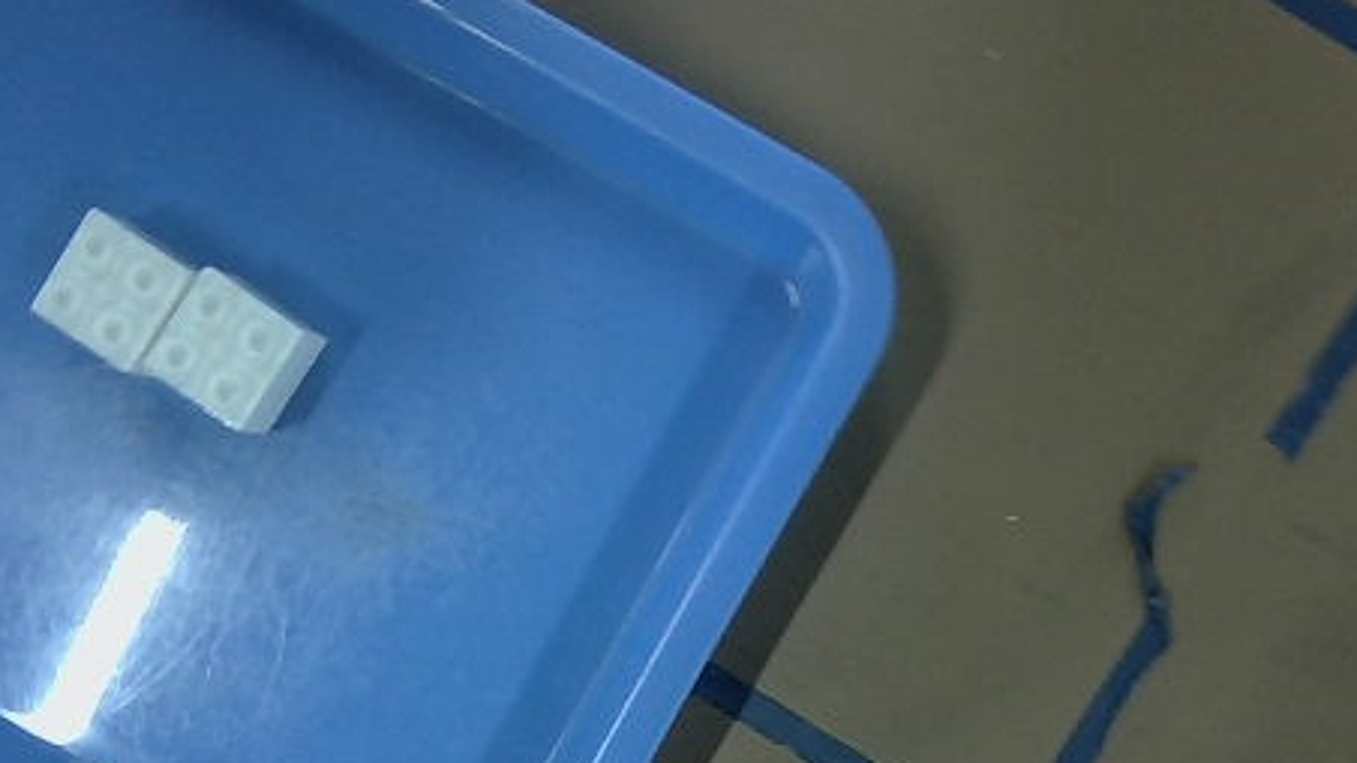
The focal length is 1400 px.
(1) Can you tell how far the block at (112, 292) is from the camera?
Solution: 37.1 cm
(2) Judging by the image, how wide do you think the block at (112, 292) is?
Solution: 3.2 cm
